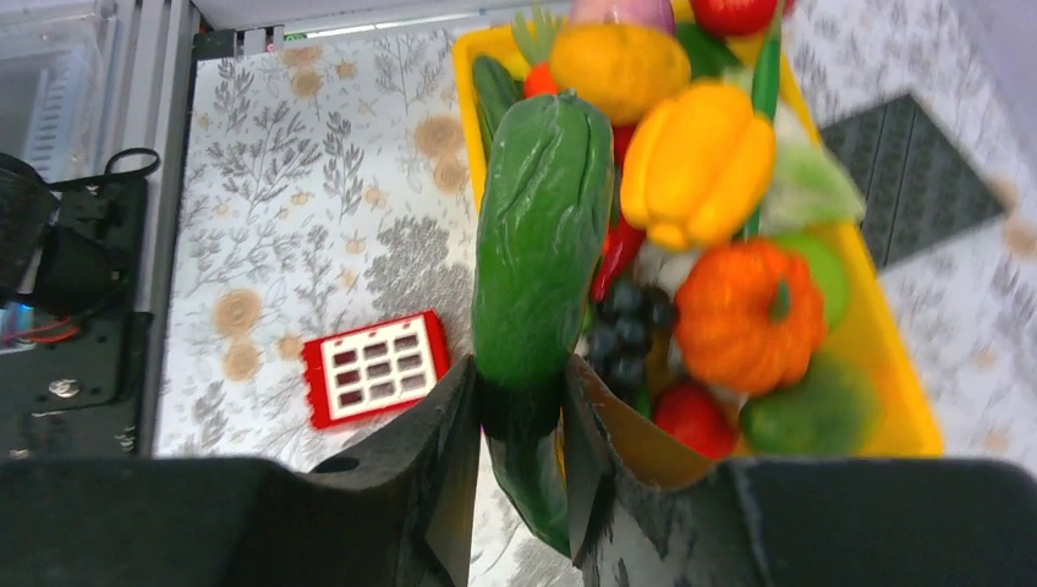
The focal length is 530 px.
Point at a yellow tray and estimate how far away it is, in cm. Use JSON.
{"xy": [866, 341], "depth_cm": 33.2}
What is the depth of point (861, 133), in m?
0.43
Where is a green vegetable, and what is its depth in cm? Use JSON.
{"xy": [549, 170], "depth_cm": 9.8}
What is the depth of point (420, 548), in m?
0.07
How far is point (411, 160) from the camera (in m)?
0.45
